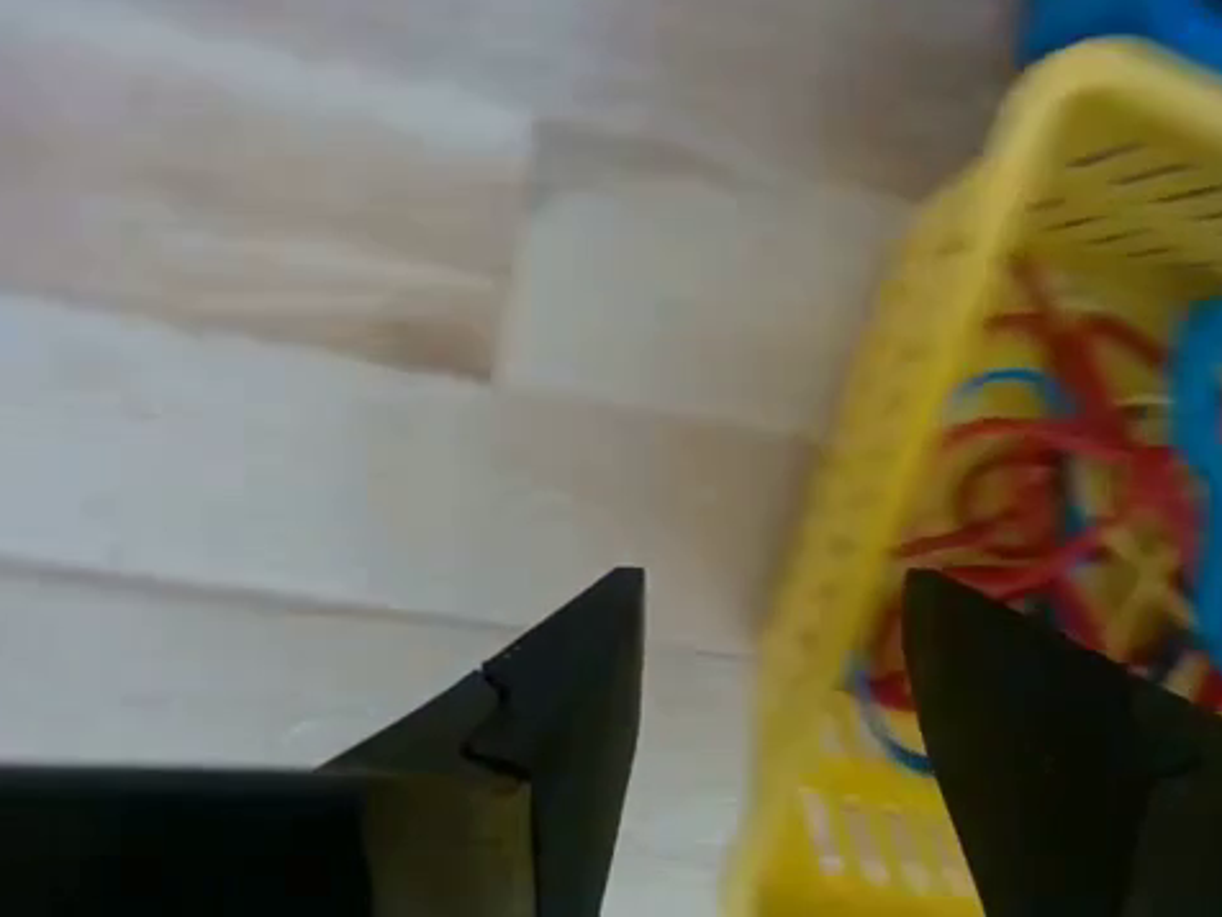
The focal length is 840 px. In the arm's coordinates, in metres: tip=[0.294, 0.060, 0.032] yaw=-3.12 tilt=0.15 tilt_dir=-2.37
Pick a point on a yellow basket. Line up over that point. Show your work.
Yellow basket: pixel (904, 401)
Where the gripper would land: (781, 598)
Gap right in the image ~ 0.012 m
Gap up in the image ~ 0.027 m
Image right, in the arm's axes = (cos(yaw), sin(yaw)) = (cos(-3.12), sin(-3.12)) = (-1.000, -0.022)
Image up, in the arm's axes = (-sin(yaw), cos(yaw)) = (0.022, -1.000)
Move = gap right * image right + gap up * image up = 0.012 * (-1.000, -0.022) + 0.027 * (0.022, -1.000) = (-0.011, -0.027) m
Goal = tip + move = (0.294, 0.060) + (-0.011, -0.027) = (0.283, 0.033) m
Length of the move = sqrt((-0.011)**2 + (-0.027)**2) = 0.029 m
Lined up to begin with (within 0.02 m)? 0.029 >= 0.02, so no
